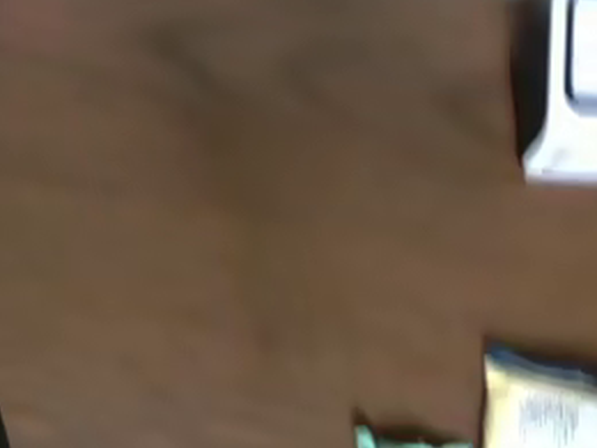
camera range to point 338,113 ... 0.498m
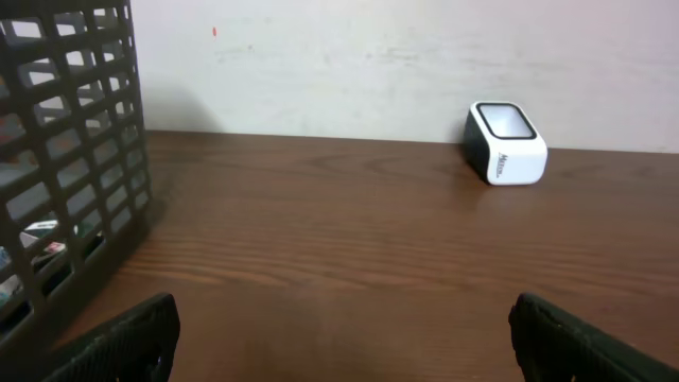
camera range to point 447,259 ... 0.355m
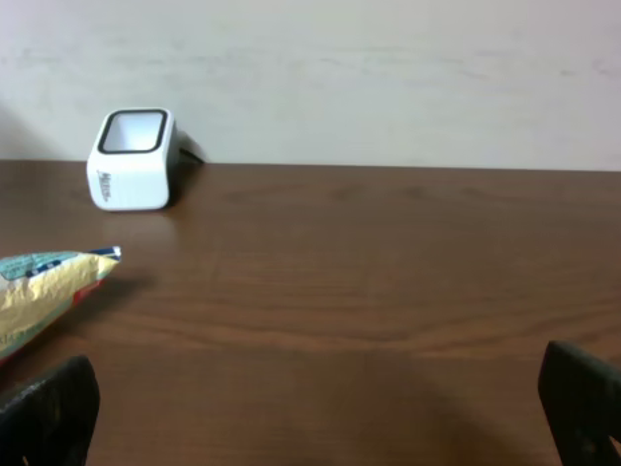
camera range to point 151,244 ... 0.438m
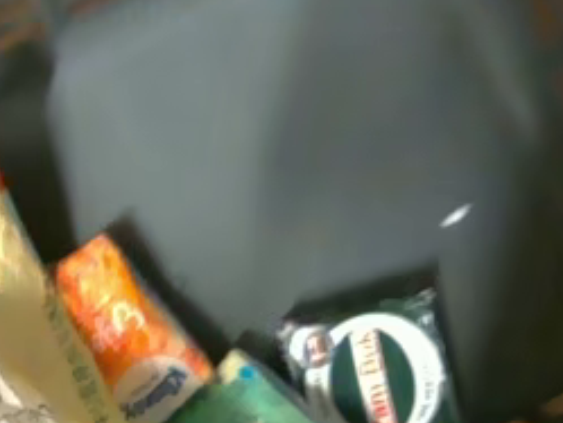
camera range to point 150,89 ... 0.315m
